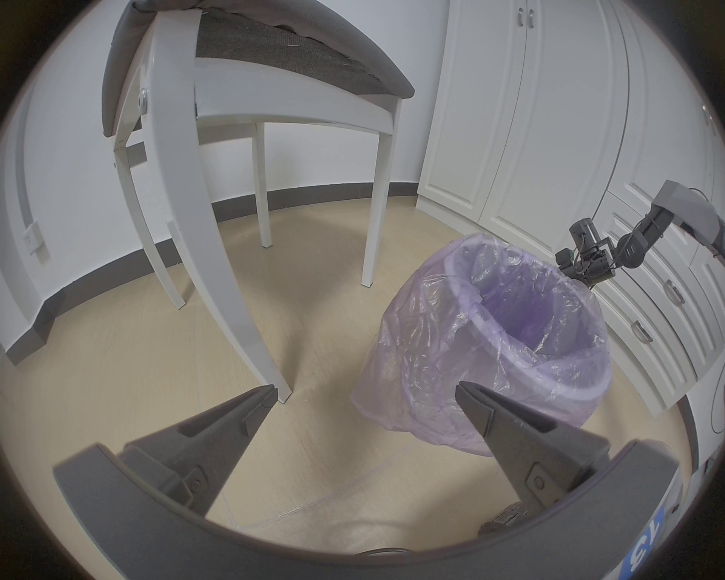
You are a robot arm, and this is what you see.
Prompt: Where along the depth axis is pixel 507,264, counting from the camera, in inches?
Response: 9.4 in

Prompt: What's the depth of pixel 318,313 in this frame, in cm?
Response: 42.9 cm

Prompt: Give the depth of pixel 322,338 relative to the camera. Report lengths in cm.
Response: 38.3 cm

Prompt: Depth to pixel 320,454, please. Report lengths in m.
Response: 0.231 m

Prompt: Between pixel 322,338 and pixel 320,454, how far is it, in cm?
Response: 20.8 cm

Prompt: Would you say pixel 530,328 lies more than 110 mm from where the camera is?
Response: Yes

